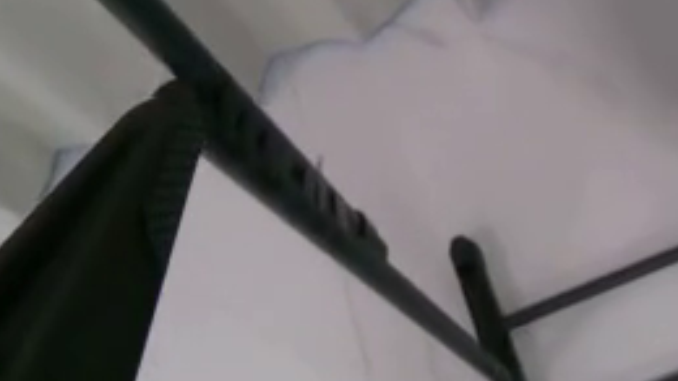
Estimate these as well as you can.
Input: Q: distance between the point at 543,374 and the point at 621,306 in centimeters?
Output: 12.7 cm
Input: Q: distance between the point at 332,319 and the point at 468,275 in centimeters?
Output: 20.4 cm
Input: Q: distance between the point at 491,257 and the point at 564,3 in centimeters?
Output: 40.2 cm
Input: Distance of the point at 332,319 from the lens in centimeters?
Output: 116.5 cm
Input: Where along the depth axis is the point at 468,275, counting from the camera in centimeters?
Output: 107.5 cm
